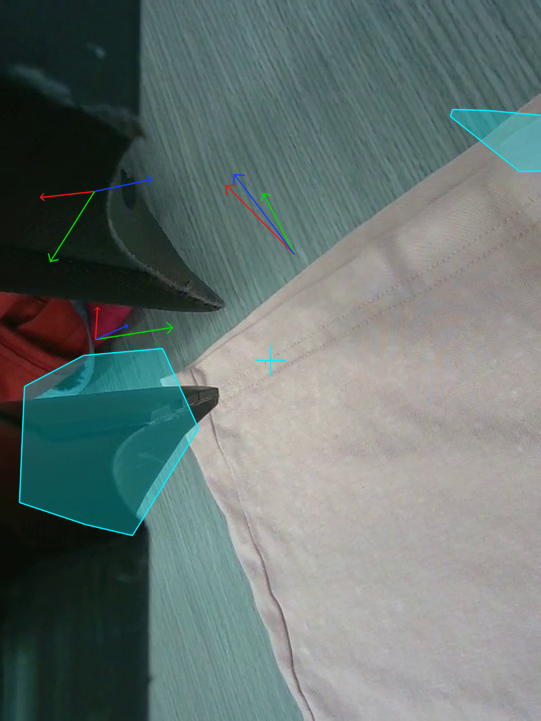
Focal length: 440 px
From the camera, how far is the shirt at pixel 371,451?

183 millimeters

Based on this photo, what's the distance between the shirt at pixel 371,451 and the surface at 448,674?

89 millimeters

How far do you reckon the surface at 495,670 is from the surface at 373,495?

73 millimeters

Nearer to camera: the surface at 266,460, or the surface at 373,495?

The surface at 373,495

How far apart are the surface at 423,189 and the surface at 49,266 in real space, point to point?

143 millimeters

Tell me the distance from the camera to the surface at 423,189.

166 millimeters

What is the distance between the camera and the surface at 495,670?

158 millimeters

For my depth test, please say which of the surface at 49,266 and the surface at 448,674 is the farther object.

The surface at 448,674

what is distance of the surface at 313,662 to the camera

203 millimeters

